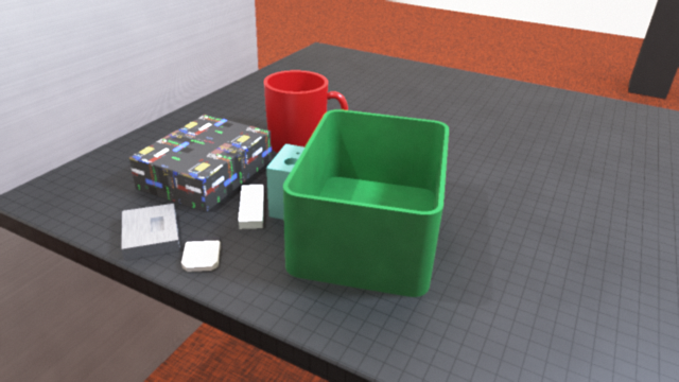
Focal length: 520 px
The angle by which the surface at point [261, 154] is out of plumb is 0 degrees.
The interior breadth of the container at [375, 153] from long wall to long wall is 14 cm.
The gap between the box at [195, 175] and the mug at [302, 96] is 2 cm.
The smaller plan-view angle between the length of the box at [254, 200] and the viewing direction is 7 degrees.
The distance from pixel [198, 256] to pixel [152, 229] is 7 cm.
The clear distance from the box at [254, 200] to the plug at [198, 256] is 3 cm.
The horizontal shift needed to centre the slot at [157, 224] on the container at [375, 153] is 24 cm.
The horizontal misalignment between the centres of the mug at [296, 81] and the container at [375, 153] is 23 cm.
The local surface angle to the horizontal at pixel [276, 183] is 90 degrees.
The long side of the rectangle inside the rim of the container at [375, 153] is 20 cm.
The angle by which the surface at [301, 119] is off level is 88 degrees.
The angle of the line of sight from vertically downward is 58 degrees.
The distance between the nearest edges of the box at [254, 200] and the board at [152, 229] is 7 cm.
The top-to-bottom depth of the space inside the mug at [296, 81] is 10 cm.
